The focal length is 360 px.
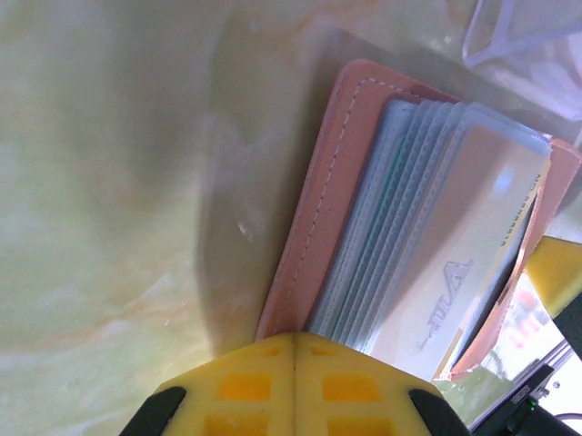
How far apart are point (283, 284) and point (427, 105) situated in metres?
0.050

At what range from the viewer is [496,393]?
0.329 meters

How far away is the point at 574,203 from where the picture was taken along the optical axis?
0.219 metres

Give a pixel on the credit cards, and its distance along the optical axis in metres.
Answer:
(473, 236), 0.093 metres

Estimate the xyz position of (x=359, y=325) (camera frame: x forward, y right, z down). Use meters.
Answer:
(0.089, 0.017, 0.027)

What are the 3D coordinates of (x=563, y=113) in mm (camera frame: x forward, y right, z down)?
(151, 116, -44)

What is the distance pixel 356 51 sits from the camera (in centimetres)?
7.2

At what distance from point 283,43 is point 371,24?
22 mm

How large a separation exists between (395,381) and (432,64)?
73 millimetres

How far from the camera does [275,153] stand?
0.230 feet

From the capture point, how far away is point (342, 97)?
0.231 ft

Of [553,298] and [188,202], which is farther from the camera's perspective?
[553,298]

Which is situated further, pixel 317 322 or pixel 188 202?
pixel 317 322

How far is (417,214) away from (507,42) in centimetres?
6.5

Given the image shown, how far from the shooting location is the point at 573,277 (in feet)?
0.494

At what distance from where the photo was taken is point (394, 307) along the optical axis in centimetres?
9.0

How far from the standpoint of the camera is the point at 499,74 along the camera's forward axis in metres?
0.108

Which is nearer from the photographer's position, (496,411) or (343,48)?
(343,48)
